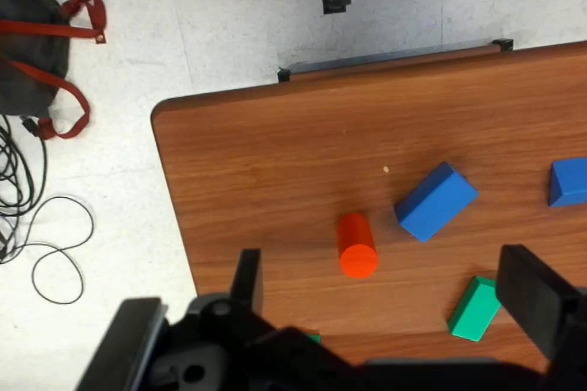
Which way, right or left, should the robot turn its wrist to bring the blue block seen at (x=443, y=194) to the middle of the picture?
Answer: right
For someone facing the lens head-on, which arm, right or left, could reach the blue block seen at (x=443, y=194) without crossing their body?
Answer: left
